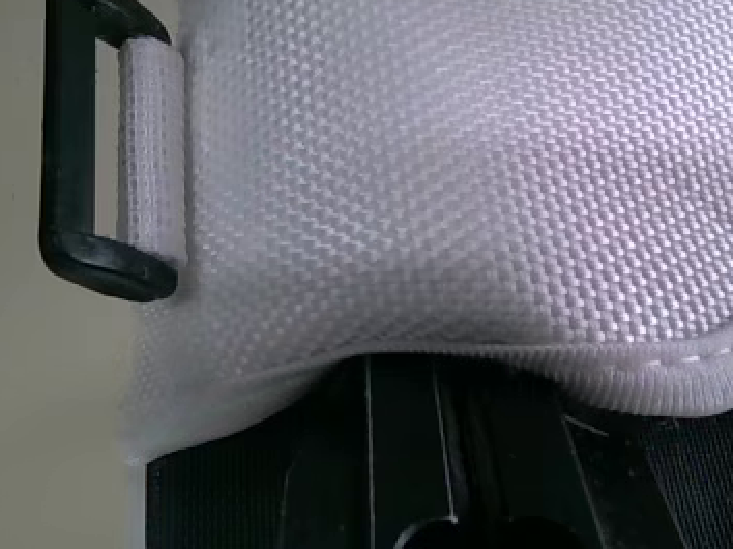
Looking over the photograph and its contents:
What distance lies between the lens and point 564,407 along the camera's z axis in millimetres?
74

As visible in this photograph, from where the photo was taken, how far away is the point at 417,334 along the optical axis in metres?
0.072

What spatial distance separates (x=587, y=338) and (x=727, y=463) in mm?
33

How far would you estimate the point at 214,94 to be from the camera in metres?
0.087

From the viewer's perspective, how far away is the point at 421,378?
2.78 inches

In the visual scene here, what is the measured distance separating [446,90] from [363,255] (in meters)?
0.019

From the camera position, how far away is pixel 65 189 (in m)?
0.074

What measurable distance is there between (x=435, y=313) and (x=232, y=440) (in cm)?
3.2

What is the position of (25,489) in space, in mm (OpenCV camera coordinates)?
(-55, 35, 133)

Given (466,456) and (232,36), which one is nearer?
(466,456)

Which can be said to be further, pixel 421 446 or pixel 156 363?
pixel 156 363

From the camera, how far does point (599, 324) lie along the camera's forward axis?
7.2cm

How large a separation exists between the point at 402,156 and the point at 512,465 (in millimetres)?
30

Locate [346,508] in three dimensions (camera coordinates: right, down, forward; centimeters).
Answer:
(-0.2, 1.8, 6.3)

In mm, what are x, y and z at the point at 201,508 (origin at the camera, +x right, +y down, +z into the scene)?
(-19, 27, 93)

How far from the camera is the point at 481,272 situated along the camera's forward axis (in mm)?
72

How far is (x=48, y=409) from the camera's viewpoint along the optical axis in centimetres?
13.9

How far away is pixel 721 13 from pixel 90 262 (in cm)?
7.4

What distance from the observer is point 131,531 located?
0.334 feet
